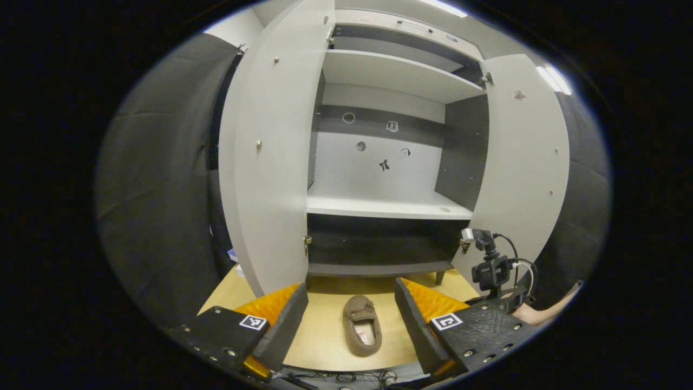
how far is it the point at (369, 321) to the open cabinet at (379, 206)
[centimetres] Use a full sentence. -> The segment joining the point at (369, 321) and the open cabinet at (379, 206) has a length of 35.5 centimetres.
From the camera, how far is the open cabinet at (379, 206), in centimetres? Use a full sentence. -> Along the camera's viewing axis, the open cabinet at (379, 206) is 43.3 centimetres out.
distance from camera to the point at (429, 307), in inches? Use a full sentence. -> In camera coordinates, the point at (429, 307) has a depth of 3.3 inches.
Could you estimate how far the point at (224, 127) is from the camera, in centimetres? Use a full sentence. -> The estimated depth of the point at (224, 127) from the camera is 8.8 centimetres.
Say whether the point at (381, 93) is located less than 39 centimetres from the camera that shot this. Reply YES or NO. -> NO
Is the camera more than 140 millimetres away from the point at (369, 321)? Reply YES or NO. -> YES
